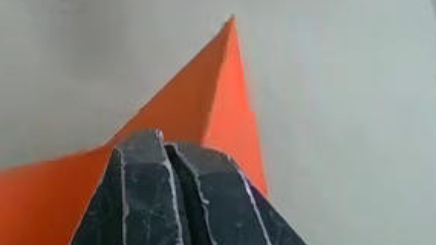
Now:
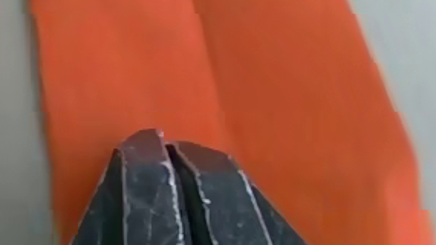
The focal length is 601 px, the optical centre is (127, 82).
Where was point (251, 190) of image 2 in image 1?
on the gripper
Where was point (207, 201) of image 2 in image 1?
on the gripper
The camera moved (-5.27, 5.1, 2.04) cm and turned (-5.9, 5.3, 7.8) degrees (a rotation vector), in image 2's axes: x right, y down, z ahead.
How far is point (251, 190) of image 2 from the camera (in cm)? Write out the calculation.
In image 1: it moves with the camera, so can't triangulate
Depth ≈ 7.5 cm
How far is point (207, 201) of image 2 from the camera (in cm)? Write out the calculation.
In image 1: it moves with the camera, so can't triangulate
Depth ≈ 7.1 cm
